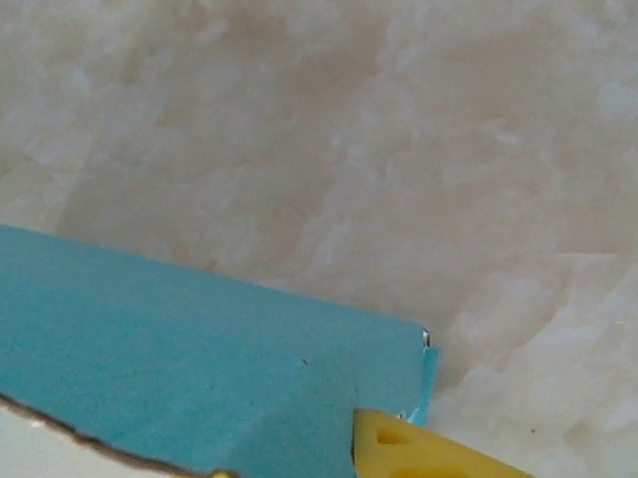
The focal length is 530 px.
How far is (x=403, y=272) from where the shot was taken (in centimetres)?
22.3

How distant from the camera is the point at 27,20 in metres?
0.323

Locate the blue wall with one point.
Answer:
(153, 342)

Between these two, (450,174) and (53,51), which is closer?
(450,174)

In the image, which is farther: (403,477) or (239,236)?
(239,236)

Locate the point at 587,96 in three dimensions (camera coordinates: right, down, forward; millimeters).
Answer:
(115, -61, 222)

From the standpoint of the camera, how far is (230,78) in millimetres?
273

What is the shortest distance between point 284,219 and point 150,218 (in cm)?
6.9

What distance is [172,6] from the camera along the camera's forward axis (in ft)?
0.974

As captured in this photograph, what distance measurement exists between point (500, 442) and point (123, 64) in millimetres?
264

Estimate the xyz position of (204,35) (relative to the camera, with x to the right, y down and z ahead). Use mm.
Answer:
(-61, -108, 285)

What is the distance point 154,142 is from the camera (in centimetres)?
27.4

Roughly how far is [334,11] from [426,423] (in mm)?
200

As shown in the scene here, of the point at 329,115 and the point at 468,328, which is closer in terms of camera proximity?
the point at 468,328

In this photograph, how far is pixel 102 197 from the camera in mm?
273

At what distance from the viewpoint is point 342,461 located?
0.072 metres

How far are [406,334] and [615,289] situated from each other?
0.273 ft

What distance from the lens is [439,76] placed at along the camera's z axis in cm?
24.3
